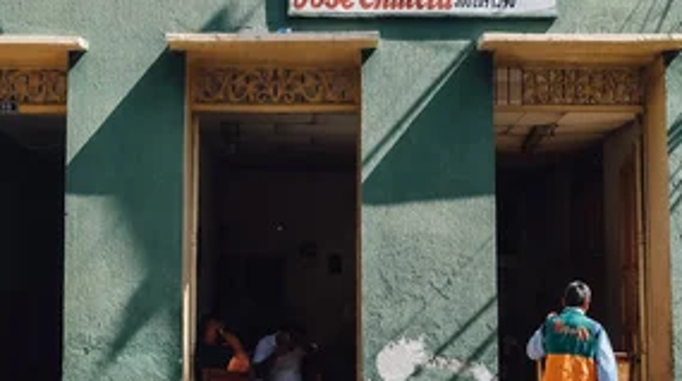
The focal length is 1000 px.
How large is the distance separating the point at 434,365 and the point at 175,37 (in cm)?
308

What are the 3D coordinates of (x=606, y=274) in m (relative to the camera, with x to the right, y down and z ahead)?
(2.73, 0.86, 10.24)

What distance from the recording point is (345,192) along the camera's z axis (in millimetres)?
14691

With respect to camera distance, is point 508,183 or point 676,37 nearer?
point 676,37

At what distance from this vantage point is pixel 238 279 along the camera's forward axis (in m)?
14.4

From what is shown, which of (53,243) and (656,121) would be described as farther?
(53,243)

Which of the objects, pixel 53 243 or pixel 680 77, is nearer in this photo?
pixel 680 77

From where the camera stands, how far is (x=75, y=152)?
290 inches

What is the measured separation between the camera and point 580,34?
7.63m

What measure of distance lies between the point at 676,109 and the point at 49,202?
814cm

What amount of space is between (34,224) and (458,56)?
6.72 metres

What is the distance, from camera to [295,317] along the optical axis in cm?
1445

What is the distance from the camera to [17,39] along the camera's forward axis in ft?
24.0

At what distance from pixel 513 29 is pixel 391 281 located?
7.05ft

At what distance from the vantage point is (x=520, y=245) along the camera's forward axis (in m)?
13.8

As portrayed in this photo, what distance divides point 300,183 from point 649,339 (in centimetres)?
739

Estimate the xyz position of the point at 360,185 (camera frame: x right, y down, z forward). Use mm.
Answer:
(143, -34, 7530)

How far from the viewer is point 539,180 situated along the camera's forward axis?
517 inches

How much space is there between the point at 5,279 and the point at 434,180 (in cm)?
565

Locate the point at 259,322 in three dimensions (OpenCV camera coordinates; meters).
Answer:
(-1.05, 1.70, 12.76)

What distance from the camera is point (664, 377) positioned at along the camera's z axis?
766cm
